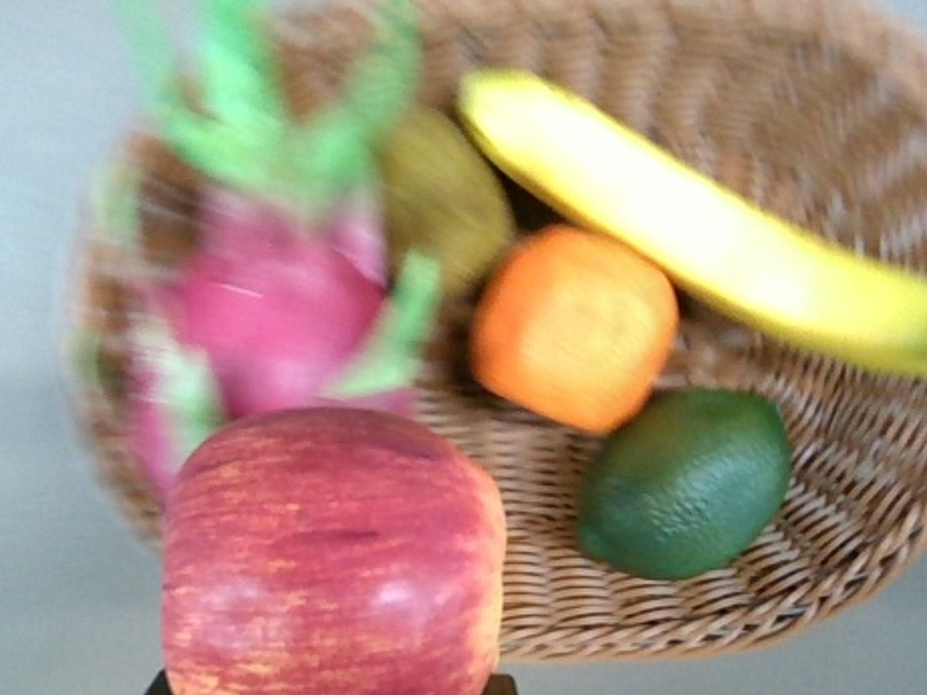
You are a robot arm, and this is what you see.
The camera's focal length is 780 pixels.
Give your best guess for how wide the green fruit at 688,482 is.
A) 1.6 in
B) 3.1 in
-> B) 3.1 in
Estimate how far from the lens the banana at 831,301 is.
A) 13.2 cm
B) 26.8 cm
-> B) 26.8 cm
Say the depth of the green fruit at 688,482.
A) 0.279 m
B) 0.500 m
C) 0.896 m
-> A) 0.279 m
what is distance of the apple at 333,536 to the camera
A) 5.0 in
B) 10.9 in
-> A) 5.0 in
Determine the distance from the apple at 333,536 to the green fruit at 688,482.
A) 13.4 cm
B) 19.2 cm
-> B) 19.2 cm
